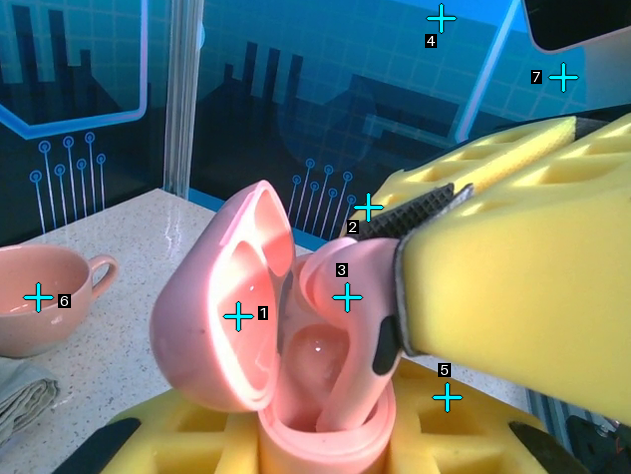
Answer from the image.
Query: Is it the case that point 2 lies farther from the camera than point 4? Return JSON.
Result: {"value": false}
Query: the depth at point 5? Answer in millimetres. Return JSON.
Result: {"value_mm": 69}
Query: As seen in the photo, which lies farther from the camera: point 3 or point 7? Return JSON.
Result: {"value": "point 7"}
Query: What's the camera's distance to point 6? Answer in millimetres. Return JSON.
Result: {"value_mm": 425}
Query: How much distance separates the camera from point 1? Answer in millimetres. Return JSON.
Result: {"value_mm": 62}
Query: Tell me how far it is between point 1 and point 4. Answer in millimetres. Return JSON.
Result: {"value_mm": 614}
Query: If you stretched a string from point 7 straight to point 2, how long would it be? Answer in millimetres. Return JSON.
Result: {"value_mm": 597}
